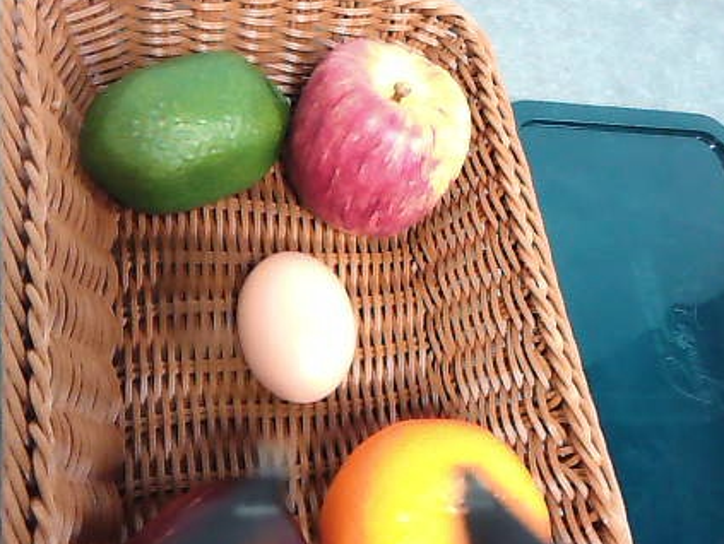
Point column 456, row 342 appears at a camera distance of 32.8 cm.
In camera coordinates, point column 94, row 144 has a depth of 28.1 cm.
Of point column 132, row 96 and point column 663, row 329, the one sitting further away is point column 663, row 329.
In this image, the depth of point column 178, row 165 is roughly 28.2 cm.
Measured from the camera, point column 625, row 48 is 48.2 cm away.
Along the camera's viewing axis, point column 187, row 48 is 33.5 cm out.
